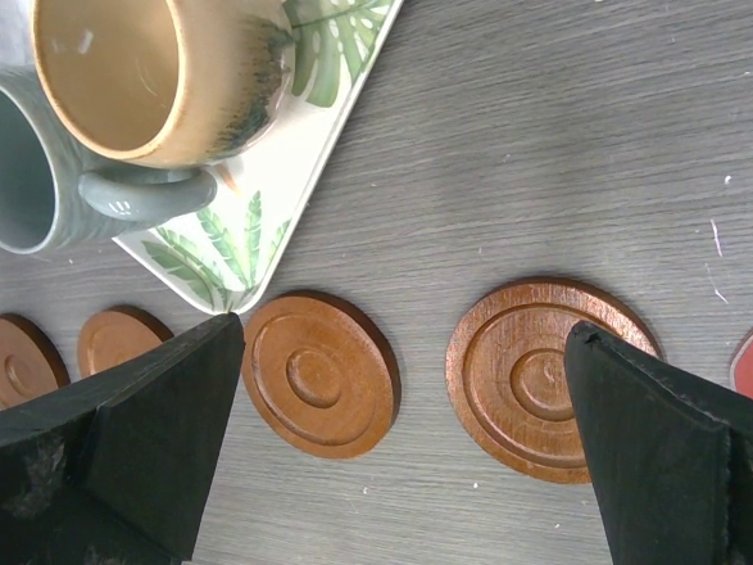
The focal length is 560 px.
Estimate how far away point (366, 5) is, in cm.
26.3
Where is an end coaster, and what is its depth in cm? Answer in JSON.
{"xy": [23, 371], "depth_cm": 47.4}
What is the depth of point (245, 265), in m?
0.342
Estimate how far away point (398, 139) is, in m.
0.281
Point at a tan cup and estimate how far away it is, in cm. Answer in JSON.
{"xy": [193, 5], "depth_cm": 20.4}
